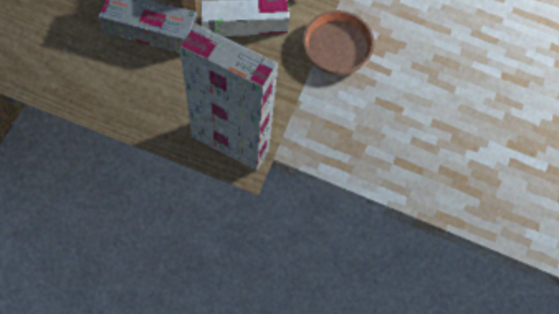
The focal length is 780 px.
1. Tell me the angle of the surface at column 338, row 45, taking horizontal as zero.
About 0°
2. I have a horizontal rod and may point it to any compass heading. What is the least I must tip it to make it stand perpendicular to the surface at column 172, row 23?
About 90°
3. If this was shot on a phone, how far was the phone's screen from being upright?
About 69°
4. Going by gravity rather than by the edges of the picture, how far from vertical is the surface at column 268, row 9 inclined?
About 90°
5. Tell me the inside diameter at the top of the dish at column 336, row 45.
About 9 cm
